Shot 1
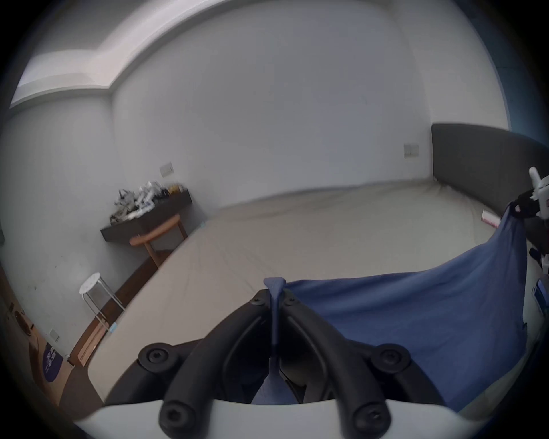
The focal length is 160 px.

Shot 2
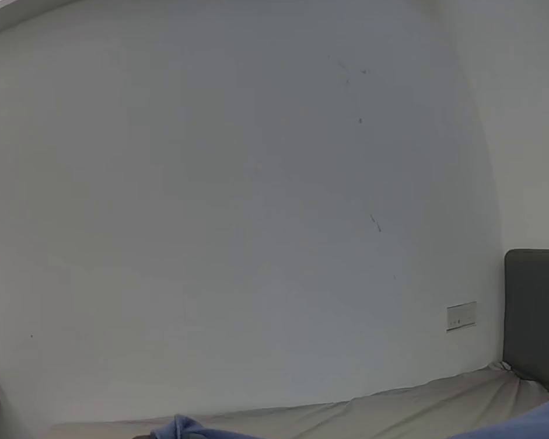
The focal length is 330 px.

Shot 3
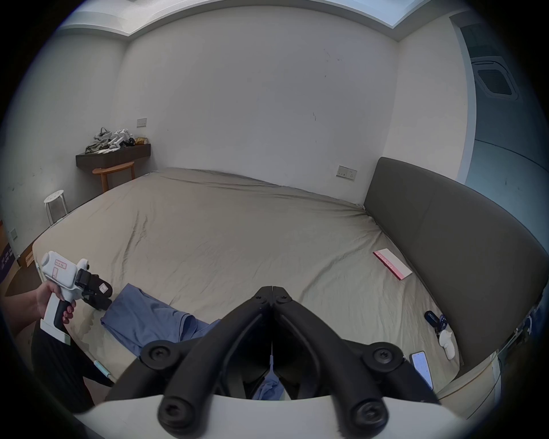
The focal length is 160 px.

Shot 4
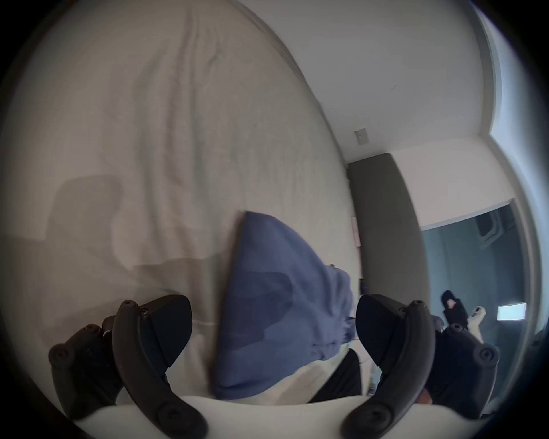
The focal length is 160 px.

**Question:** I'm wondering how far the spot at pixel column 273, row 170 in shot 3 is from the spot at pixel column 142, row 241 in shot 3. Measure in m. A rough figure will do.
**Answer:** 1.12 m

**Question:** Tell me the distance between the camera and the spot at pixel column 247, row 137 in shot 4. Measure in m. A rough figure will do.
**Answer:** 0.15 m

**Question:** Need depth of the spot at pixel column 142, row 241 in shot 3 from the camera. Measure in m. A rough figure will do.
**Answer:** 0.48 m

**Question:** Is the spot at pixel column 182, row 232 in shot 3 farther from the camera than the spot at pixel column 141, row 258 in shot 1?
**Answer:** Nope

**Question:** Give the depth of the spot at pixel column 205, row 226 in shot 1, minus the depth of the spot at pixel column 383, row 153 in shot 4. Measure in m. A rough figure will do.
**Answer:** -0.24 m

